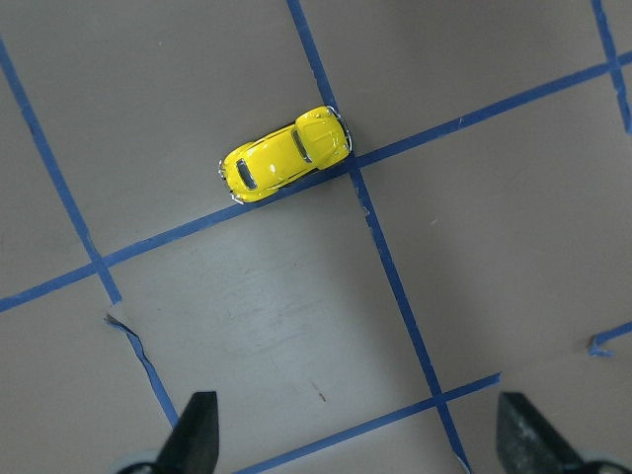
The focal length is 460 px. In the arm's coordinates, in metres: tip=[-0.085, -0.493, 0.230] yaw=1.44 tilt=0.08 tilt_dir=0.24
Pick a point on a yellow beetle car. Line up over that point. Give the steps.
Yellow beetle car: at (312, 143)
Going straight down, the gripper lands at: (325, 256)
Error right in the picture ≈ -0.010 m
Error up in the picture ≈ 0.094 m
Picture right, in the arm's axes = (cos(yaw), sin(yaw)) = (cos(1.44), sin(1.44)) = (0.130, 0.991)
Picture up, in the arm's axes = (-sin(yaw), cos(yaw)) = (-0.991, 0.130)
Move = error right * picture right + error up * picture up = -0.010 * (0.130, 0.991) + 0.094 * (-0.991, 0.130) = (-0.094, 0.002) m
New position = tip + move = (-0.085, -0.493) + (-0.094, 0.002) = (-0.179, -0.491) m
Distance to move = sqrt((-0.094)^2 + 0.002^2) = 0.094 m
Already lined up (within 0.02 m)? 0.094 >= 0.02, so no
